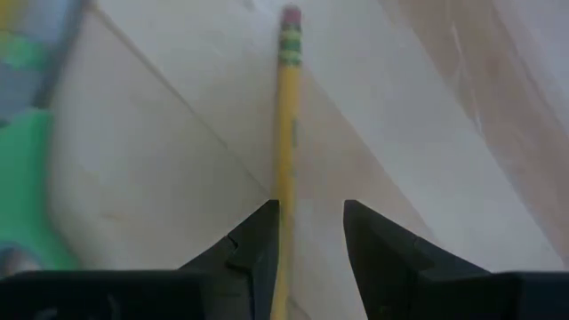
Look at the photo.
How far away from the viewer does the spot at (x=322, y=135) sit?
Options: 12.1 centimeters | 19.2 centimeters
12.1 centimeters
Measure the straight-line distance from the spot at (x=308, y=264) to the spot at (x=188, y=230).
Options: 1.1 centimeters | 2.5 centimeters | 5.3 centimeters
5.3 centimeters
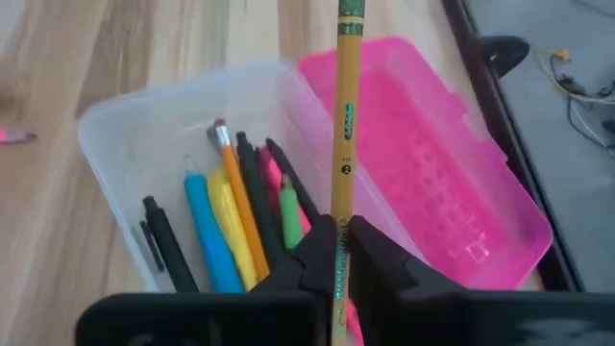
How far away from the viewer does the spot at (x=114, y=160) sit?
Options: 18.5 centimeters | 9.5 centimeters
18.5 centimeters
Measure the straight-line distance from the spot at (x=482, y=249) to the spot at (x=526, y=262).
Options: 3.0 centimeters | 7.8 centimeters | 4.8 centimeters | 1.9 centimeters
3.0 centimeters
